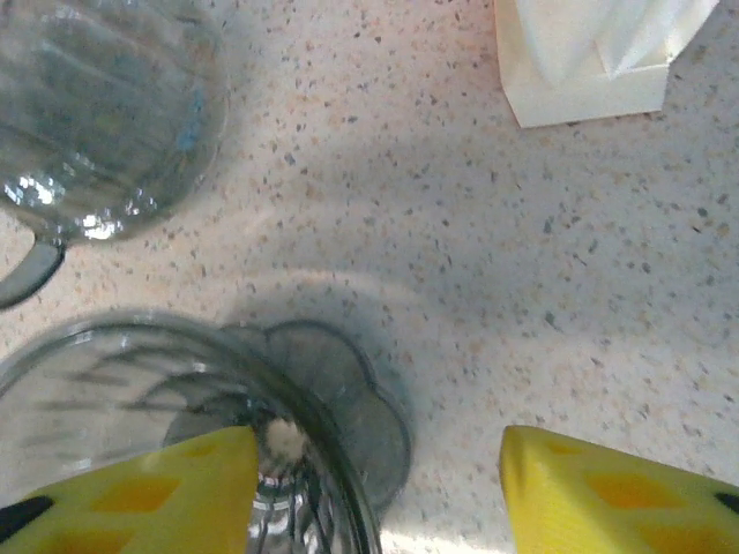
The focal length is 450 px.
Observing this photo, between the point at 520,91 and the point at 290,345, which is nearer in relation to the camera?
the point at 520,91

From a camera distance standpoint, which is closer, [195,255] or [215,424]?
[215,424]

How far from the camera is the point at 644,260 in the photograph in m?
0.148

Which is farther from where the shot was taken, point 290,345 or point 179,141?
point 290,345

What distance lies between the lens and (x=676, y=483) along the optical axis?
66 millimetres

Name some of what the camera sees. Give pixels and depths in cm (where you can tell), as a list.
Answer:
- clear glass dripper (206, 398)
- smoky grey dripper (173, 404): 13.4 cm
- filter box (589, 58): 13.4 cm

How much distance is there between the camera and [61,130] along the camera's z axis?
12.7 cm

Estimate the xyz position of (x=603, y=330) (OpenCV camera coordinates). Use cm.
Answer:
(7.8, 1.6, 15.0)

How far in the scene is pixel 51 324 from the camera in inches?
7.69

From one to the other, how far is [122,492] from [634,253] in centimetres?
15.5

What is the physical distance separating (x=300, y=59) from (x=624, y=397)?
169 millimetres

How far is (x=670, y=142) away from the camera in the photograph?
0.483 ft

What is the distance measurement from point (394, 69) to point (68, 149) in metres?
0.111

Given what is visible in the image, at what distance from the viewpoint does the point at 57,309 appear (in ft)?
0.639

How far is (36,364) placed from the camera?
0.326 feet

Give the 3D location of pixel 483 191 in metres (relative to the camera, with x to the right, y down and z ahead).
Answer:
(0.039, -0.032, 0.159)

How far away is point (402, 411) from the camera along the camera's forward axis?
164 millimetres
